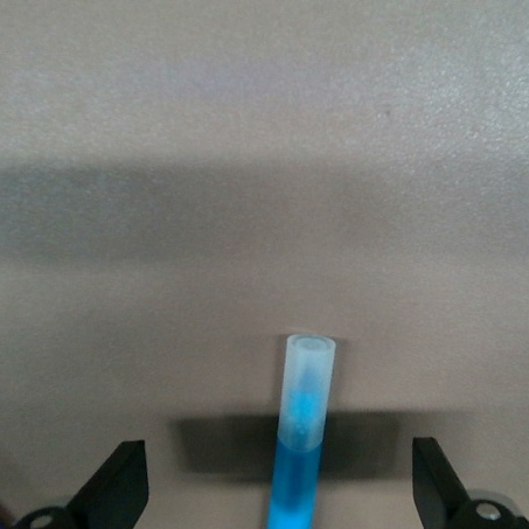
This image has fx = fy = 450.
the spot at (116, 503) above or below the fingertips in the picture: below
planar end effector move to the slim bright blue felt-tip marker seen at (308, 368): 10 millimeters right, 35 millimeters up
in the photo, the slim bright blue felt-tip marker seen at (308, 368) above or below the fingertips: above
